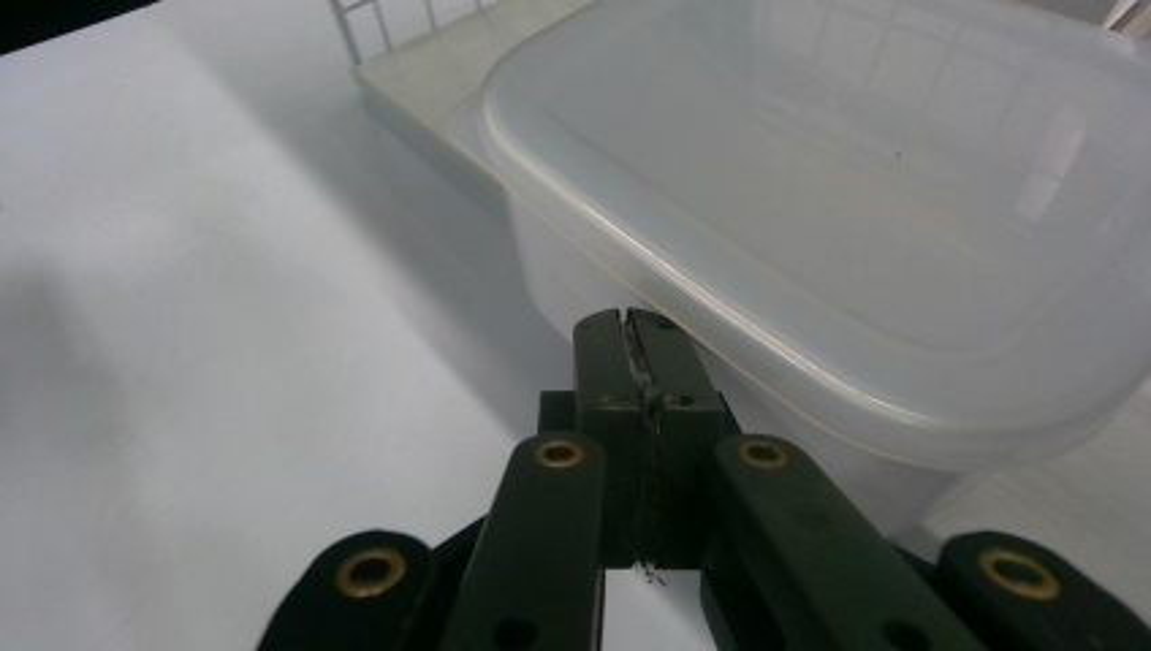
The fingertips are 2.2 in off the table.
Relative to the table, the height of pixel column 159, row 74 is 0.0 in.
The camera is 6.0 in above the table.
